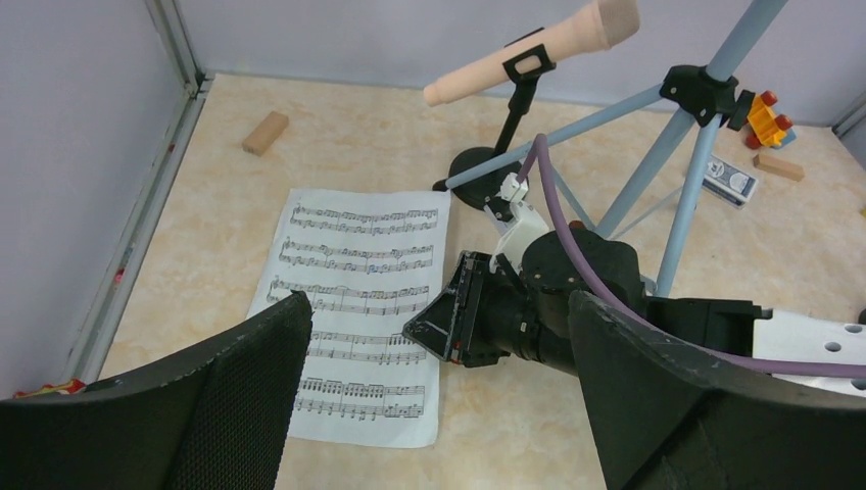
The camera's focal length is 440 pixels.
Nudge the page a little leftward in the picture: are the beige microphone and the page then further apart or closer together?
further apart
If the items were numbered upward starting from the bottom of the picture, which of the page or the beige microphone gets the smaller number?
the page
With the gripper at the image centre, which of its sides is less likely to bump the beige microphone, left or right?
left
